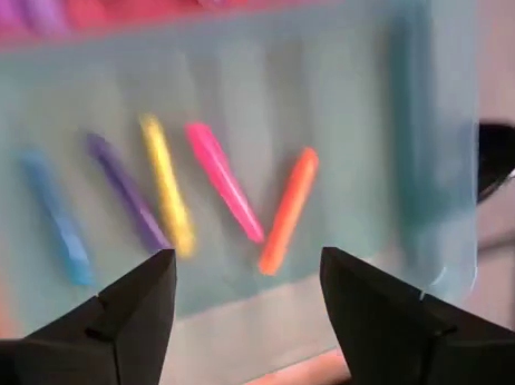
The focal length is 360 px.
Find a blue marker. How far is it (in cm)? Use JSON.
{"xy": [39, 174], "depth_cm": 20.7}
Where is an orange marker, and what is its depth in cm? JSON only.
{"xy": [299, 185], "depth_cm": 24.3}
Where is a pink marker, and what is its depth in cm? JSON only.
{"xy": [203, 140], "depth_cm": 22.6}
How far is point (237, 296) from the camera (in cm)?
25.9
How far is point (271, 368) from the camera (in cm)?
27.9
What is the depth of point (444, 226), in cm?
24.9
